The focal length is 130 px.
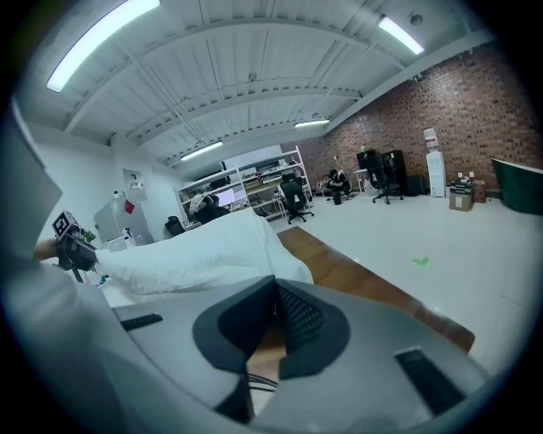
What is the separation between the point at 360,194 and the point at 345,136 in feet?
6.491

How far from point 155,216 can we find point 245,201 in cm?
196.5

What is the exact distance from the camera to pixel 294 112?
3018 mm

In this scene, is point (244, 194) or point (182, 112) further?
point (244, 194)

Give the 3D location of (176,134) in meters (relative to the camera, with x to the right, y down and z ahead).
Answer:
(-2.205, -1.916, 2.253)

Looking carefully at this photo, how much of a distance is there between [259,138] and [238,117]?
129.1cm

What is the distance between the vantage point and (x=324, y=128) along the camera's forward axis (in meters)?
4.097

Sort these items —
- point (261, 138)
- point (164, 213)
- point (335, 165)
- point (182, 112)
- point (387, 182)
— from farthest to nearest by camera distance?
1. point (335, 165)
2. point (261, 138)
3. point (164, 213)
4. point (387, 182)
5. point (182, 112)

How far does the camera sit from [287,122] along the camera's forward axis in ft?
11.536

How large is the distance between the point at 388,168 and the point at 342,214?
4.713ft

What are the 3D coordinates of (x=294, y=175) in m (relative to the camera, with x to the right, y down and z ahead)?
(0.521, -0.922, 2.749)

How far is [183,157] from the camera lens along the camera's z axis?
271.6cm

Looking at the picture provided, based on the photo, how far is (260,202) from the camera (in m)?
3.833

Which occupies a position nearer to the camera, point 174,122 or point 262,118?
point 174,122

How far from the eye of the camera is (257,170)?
4.322m

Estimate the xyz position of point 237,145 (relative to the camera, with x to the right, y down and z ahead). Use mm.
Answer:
(-1132, -2351, 3787)

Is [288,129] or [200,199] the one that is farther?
[288,129]

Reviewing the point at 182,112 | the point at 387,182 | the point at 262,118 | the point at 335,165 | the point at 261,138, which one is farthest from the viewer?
the point at 335,165

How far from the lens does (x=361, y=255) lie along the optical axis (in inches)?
48.23

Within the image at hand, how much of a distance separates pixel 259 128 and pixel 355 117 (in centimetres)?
293.3

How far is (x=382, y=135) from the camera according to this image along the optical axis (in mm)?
2277

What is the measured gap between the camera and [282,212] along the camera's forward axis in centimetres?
376.9

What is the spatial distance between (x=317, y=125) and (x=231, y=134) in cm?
313.6
